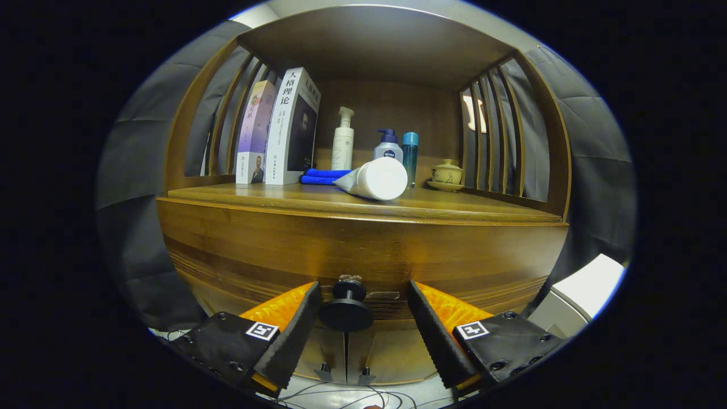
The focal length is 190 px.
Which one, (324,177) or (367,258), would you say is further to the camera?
(324,177)

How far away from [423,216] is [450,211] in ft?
0.073

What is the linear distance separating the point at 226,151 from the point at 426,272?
40.0 centimetres

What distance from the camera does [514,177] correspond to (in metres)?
0.250

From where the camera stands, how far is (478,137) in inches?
14.01

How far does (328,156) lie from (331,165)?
0.336ft

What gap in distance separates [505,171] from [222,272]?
18.11 inches

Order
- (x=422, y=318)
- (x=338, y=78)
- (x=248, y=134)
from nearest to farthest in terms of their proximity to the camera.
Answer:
(x=422, y=318)
(x=248, y=134)
(x=338, y=78)

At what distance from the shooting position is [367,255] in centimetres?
13.5

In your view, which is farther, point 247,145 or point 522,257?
point 247,145

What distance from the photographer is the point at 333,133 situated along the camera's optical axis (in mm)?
447

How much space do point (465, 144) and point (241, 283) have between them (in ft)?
1.860

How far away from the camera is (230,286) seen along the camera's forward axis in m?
0.144

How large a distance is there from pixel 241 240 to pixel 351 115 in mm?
379

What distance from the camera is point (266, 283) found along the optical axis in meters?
0.142

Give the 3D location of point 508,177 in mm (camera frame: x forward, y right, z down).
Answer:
(275, 264, -75)

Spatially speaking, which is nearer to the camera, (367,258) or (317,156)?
(367,258)

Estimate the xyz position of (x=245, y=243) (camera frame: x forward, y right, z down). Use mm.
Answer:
(134, -108, 32)

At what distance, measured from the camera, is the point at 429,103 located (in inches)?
16.87

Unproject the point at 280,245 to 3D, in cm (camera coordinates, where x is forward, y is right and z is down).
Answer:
(13.4, -7.0, 3.1)

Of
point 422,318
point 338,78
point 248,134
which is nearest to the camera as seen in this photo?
point 422,318

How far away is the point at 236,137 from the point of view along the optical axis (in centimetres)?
27.2

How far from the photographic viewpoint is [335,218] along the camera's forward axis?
0.129 m
